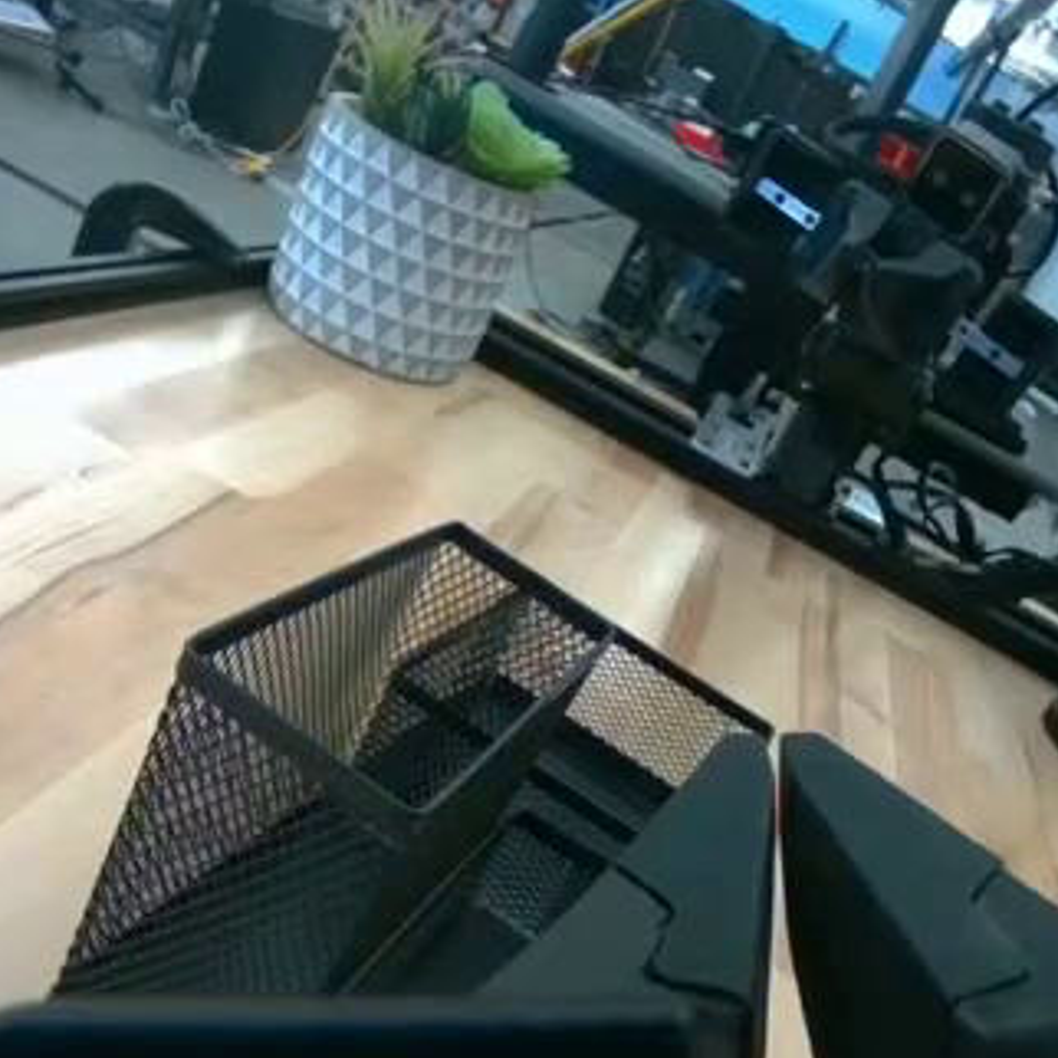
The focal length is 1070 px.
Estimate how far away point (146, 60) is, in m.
3.383
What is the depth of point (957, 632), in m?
0.608
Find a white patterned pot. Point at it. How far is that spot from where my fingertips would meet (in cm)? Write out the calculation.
Where the fingertips would meet: pixel (778, 780), depth ≈ 11.0 cm
White patterned pot: pixel (402, 238), depth ≈ 54.8 cm
Ahead = object depth − fingertip depth = 54.8 − 11.0 = 43.8 cm
Right of the fingertips ≈ -15.3 cm
Down from the fingertips ≈ -20.3 cm
Total distance = √(ahead² + right² + down²) = √(43.8² + (-15.3)² + (-20.3)²) = 50.6 cm
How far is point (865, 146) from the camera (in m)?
0.555
